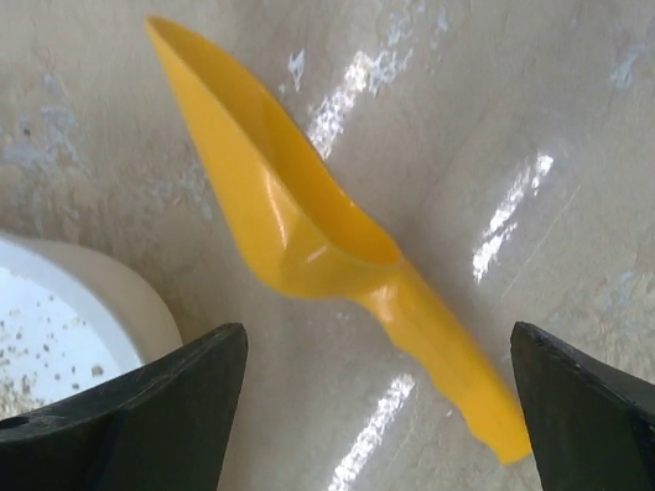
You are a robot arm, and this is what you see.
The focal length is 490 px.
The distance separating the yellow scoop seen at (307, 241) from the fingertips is 4.0 centimeters.
